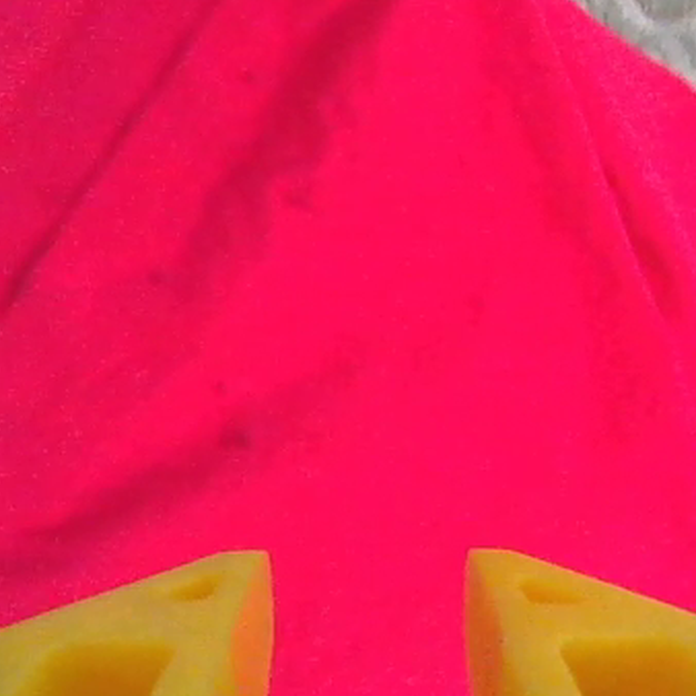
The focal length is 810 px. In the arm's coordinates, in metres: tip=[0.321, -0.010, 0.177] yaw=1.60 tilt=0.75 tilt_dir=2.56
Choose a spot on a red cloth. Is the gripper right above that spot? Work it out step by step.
Red cloth: at (285, 233)
Spot straight below the gripper: (109, 486)
Error right in the image ≈ 0.054 m
Error up in the image ≈ 0.080 m
Image right, in the arm's axes = (cos(yaw), sin(yaw)) = (cos(1.60), sin(1.60)) = (-0.029, 1.000)
Image up, in the arm's axes = (-sin(yaw), cos(yaw)) = (-1.000, -0.029)
Move = error right × image right + error up × image up = 0.054 × (-0.029, 1.000) + 0.080 × (-1.000, -0.029) = (-0.082, 0.052) m
Target = tip + move = (0.321, -0.010) + (-0.082, 0.052) = (0.239, 0.042) m
Length of the move = √((-0.082)² + 0.052²) = 0.097 m
Lined up (within 0.02 m)? 0.097 ≥ 0.02, so no
